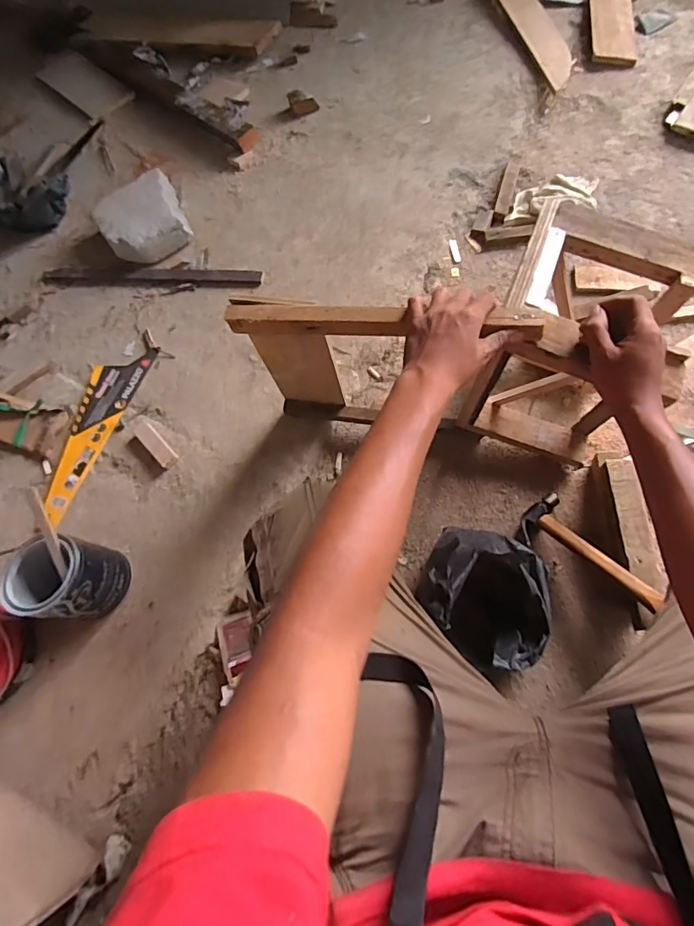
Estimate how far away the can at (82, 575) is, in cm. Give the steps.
Edge pixels: (1, 578), (131, 578)
Physical size ≈ 19.3 cm
Size in pixels = 131 - 1 = 130 px
Focal length ≈ 480 px
Distance from the camera = focal length * physical size / size in pixels = 480 * 19.3 / 130 = 71.3 cm
